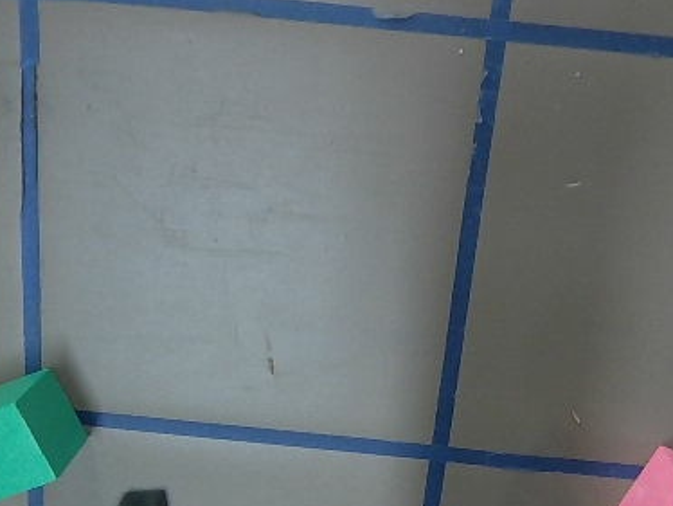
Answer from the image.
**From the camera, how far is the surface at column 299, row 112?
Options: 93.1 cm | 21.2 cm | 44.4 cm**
44.4 cm

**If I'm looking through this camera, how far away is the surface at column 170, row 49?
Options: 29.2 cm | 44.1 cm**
44.1 cm

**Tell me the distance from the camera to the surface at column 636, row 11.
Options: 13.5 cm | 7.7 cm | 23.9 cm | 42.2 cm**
42.2 cm

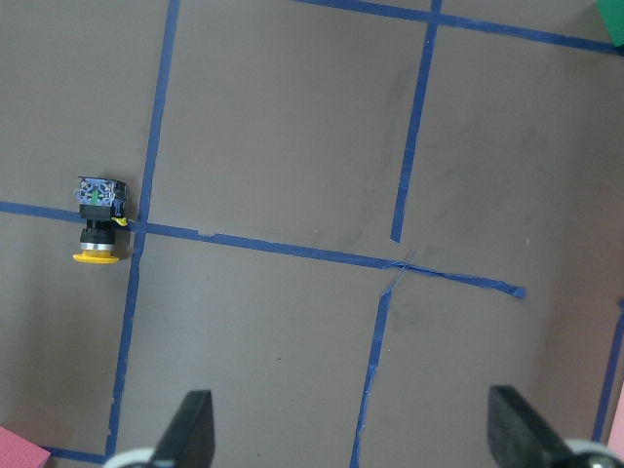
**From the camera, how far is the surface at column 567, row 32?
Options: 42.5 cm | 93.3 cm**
42.5 cm

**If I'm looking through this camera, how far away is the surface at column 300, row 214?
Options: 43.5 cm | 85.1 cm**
43.5 cm

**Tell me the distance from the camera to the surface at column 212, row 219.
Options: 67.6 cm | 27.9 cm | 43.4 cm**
43.4 cm

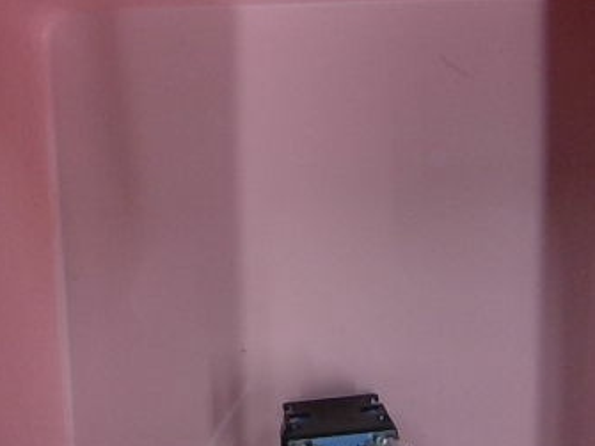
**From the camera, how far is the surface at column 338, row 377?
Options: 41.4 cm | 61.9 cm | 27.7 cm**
27.7 cm

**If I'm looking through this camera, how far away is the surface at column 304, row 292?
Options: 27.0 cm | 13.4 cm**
27.0 cm

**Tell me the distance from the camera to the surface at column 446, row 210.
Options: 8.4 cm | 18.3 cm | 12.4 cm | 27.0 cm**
27.0 cm

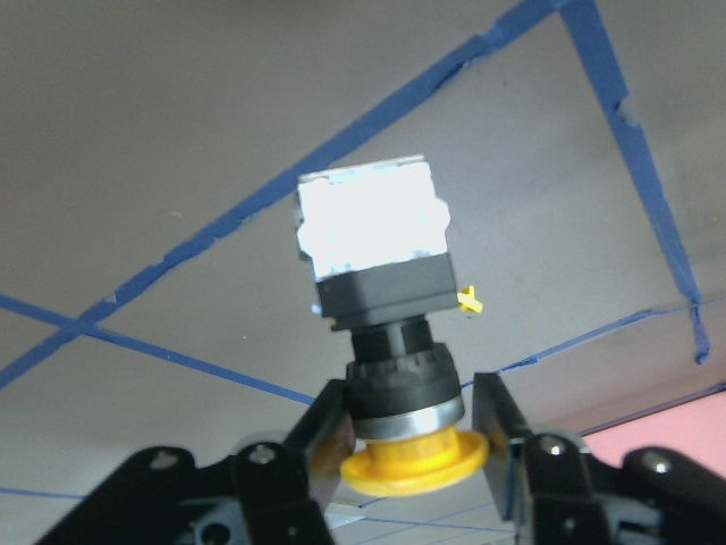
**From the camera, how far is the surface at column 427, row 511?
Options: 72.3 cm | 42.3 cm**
72.3 cm

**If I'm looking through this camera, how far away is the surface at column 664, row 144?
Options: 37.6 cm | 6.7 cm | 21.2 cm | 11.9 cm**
21.2 cm

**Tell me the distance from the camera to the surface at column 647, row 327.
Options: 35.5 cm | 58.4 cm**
35.5 cm

